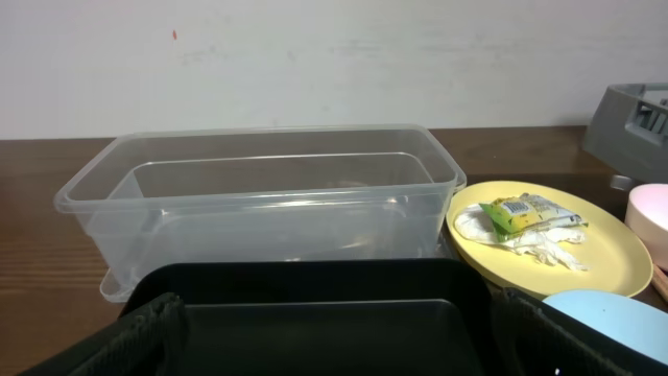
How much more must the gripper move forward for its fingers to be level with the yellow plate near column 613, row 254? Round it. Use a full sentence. To be level with the yellow plate, the gripper must still advance 20 centimetres.
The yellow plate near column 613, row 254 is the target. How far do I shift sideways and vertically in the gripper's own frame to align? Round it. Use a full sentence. The sideways and vertical offset from the gripper's axis to the yellow plate near column 613, row 254 is 27 centimetres to the right and 13 centimetres down.
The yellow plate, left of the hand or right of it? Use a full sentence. From the hand's current position, the yellow plate is to the right.
